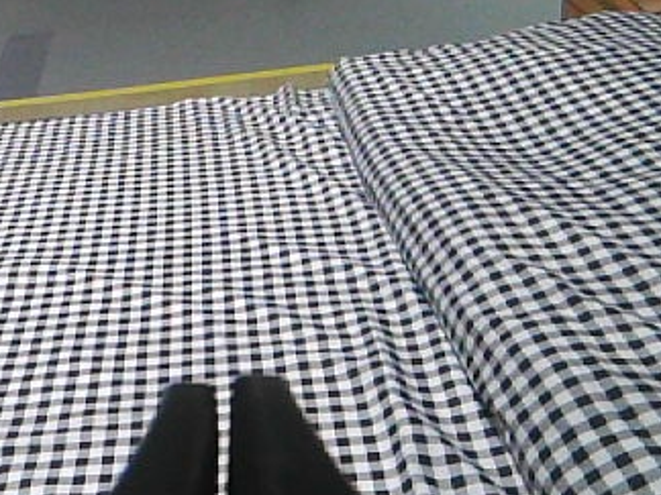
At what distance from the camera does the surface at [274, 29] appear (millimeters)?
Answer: roughly 3320 millimeters
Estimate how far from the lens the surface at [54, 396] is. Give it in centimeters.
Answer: roughly 86.1 centimeters
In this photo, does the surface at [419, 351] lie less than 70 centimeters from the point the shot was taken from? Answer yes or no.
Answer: no
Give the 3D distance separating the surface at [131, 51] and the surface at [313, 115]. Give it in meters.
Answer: roughly 1.989 meters
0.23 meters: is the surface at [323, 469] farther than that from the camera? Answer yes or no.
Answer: no
